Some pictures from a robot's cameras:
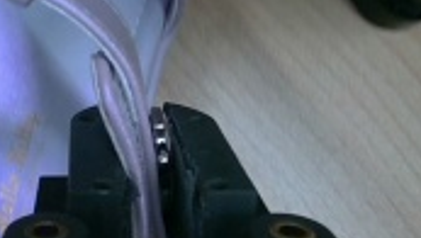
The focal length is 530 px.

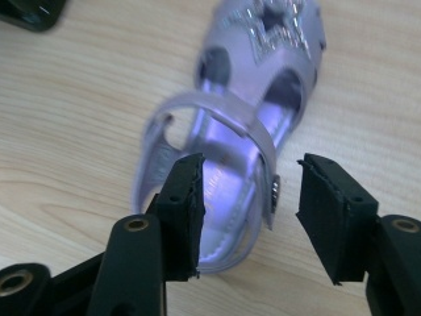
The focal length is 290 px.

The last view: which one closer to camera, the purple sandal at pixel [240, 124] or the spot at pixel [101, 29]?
purple sandal at pixel [240, 124]
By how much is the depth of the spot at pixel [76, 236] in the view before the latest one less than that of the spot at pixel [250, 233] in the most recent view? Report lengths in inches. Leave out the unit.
3.5
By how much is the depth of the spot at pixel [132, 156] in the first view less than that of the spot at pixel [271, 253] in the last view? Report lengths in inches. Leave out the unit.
3.1
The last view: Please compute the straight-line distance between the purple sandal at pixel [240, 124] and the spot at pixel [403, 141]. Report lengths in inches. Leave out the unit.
4.7
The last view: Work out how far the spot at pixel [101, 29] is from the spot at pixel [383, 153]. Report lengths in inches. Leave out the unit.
7.8
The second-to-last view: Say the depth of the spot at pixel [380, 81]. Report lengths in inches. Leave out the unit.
6.7
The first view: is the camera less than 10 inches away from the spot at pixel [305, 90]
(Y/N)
Y
